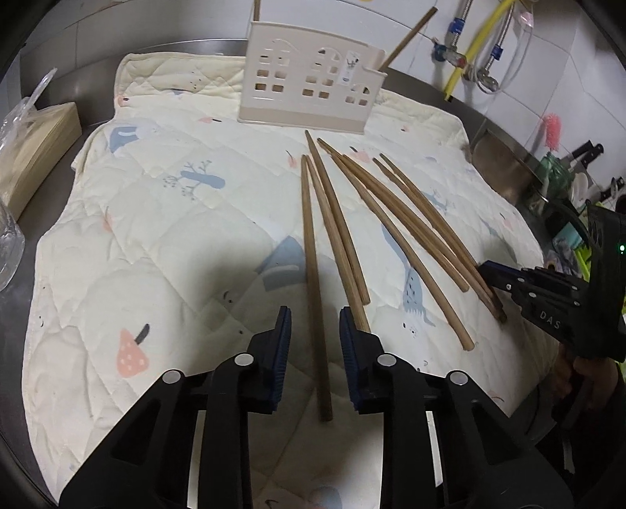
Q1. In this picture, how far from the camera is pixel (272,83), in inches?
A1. Approx. 9.6 inches.

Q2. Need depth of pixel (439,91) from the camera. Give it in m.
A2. Approx. 0.399 metres.

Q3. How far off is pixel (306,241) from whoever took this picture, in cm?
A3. Approx. 17.6 centimetres.

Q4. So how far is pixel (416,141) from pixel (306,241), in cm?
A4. Approx. 35.7 centimetres.

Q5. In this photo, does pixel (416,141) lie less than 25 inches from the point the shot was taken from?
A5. Yes.

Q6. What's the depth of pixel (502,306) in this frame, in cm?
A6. Approx. 18.0 centimetres.

